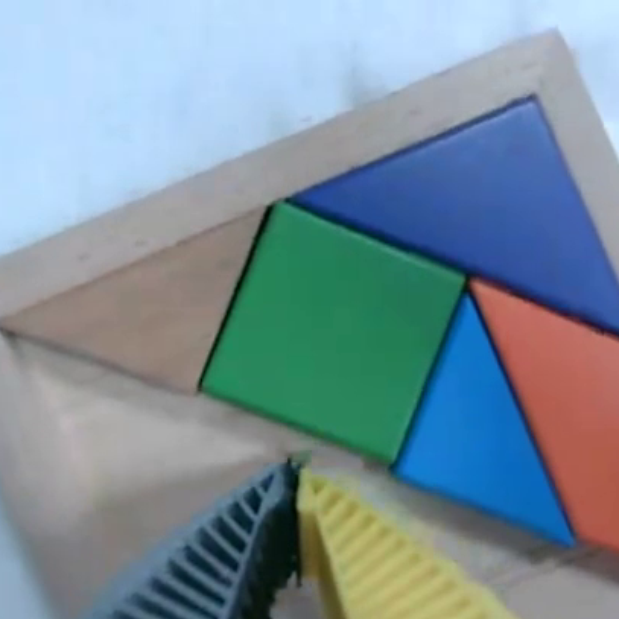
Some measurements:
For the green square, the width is 36 millimeters.
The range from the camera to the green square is 119 millimeters.
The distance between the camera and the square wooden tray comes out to 121 millimeters.
